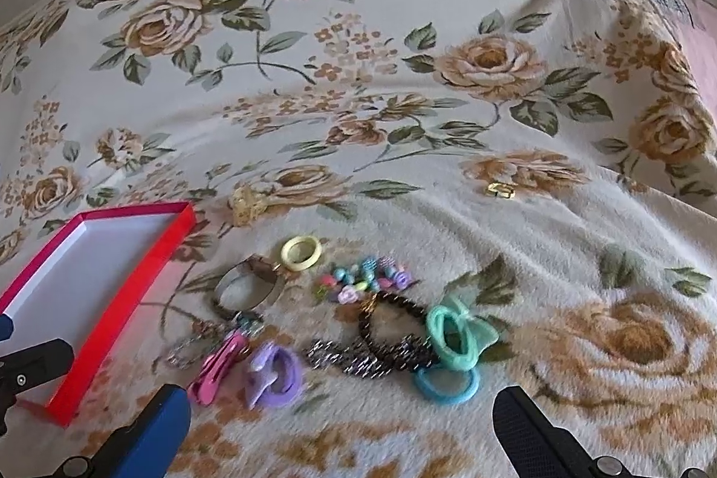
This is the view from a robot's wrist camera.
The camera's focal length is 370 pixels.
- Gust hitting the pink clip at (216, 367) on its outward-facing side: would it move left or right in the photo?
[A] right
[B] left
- A
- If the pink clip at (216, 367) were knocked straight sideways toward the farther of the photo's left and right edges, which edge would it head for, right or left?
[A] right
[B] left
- A
